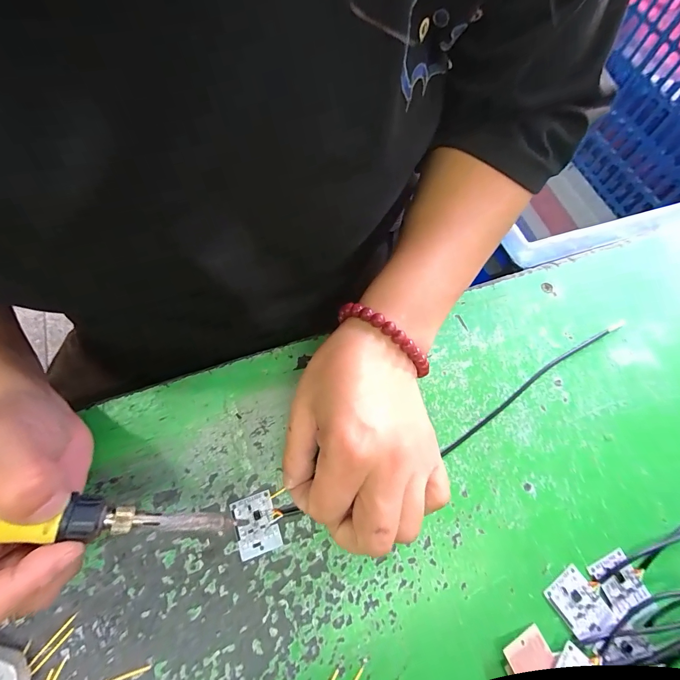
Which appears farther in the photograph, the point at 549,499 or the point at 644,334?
the point at 644,334

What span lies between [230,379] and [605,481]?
25.5cm

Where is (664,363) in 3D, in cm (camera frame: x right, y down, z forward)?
(24.2, 1.7, 26.5)

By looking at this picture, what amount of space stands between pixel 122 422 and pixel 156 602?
0.106 meters

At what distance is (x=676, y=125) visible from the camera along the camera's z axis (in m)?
0.724

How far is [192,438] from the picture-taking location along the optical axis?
0.754ft

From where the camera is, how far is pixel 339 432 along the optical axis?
0.173 metres

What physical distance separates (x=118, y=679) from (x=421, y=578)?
16.7 centimetres

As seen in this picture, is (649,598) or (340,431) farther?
(649,598)

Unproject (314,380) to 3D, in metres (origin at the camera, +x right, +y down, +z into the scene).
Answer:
(-0.015, 0.023, 0.201)

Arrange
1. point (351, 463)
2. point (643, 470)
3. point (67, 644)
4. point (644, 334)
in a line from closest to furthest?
point (351, 463) → point (67, 644) → point (643, 470) → point (644, 334)

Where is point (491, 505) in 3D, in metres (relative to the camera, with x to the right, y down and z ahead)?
(0.094, 0.102, 0.220)

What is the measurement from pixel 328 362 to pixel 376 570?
123 mm

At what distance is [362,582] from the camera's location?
0.664 ft

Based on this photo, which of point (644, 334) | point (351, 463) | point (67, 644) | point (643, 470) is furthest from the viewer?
point (644, 334)

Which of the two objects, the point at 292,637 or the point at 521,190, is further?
the point at 521,190

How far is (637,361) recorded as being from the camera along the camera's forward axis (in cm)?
26.4

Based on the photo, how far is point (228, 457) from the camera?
0.226m

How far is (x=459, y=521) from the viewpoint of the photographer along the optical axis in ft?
0.706

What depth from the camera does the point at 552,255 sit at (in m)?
0.322

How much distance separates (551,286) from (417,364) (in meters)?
0.150

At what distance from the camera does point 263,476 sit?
22.3 centimetres

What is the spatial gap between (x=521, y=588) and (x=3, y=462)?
0.261 m
